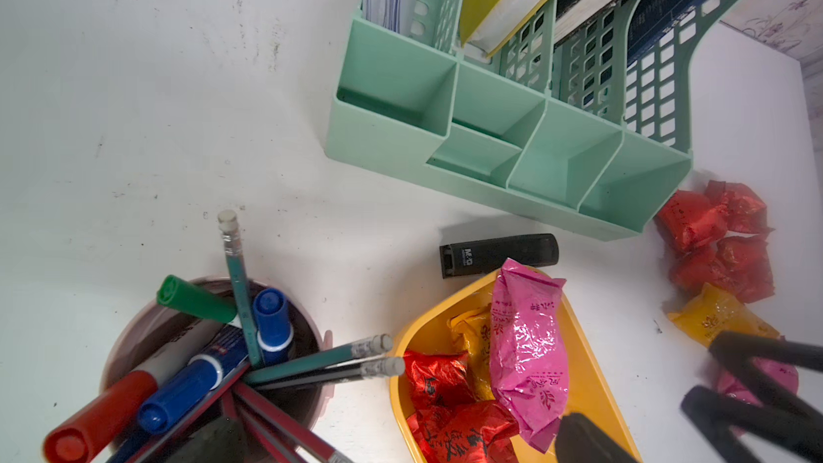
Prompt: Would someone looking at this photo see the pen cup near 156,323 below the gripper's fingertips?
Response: No.

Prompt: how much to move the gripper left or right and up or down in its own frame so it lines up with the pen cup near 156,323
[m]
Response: 0.123m left / 0.020m down.

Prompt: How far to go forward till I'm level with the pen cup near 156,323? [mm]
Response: About 68mm.

